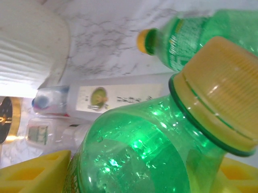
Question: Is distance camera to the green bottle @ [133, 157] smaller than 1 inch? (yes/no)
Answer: No

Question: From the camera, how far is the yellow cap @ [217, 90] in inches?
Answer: The camera's distance to the yellow cap @ [217, 90] comes out to 2.2 inches.

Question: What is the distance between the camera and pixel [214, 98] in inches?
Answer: In this image, the depth of pixel [214, 98] is roughly 2.2 inches.

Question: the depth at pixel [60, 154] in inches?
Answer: The distance from the camera to pixel [60, 154] is 3.3 inches.

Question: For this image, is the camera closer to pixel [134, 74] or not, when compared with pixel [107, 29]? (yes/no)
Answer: Yes

